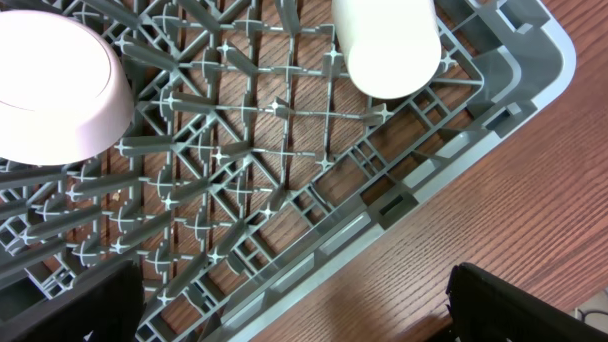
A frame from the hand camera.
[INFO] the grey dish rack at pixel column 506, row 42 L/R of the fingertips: right
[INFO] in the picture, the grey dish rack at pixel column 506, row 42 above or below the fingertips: above
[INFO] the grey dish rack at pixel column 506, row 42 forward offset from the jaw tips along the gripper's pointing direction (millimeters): 177
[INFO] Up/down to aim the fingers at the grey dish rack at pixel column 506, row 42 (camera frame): up
